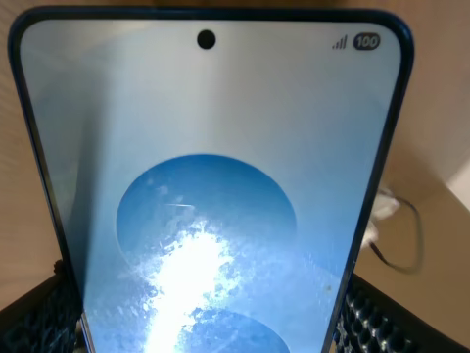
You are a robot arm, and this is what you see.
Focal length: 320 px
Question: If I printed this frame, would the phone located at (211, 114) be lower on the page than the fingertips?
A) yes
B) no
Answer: B

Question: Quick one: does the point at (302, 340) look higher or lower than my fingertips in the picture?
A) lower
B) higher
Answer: A

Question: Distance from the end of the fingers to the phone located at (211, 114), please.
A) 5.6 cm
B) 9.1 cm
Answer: A

